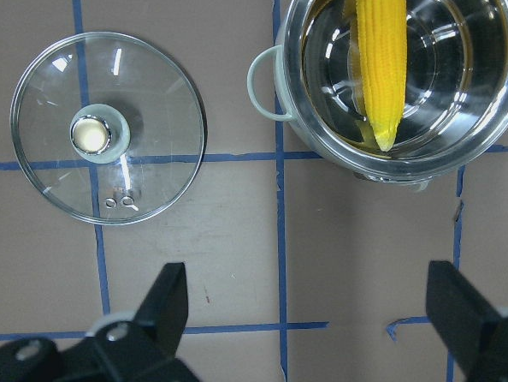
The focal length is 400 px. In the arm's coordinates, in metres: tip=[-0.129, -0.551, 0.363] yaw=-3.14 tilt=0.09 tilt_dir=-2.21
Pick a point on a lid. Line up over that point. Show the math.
Lid: pixel (159, 125)
Where the gripper would land: (277, 168)
Offset right in the picture ≈ -0.148 m
Offset up in the picture ≈ 0.057 m
Picture right, in the arm's axes = (cos(yaw), sin(yaw)) = (cos(-3.14), sin(-3.14)) = (-1.000, -0.002)
Picture up, in the arm's axes = (-sin(yaw), cos(yaw)) = (0.002, -1.000)
Move = offset right × picture right + offset up × picture up = -0.148 × (-1.000, -0.002) + 0.057 × (0.002, -1.000) = (0.148, -0.057) m
Target = tip + move = (-0.129, -0.551) + (0.148, -0.057) = (0.019, -0.608) m
Distance to move = √(0.148² + (-0.057)²) = 0.159 m
Lined up before moving (within 0.02 m)? 0.159 ≥ 0.02, so no
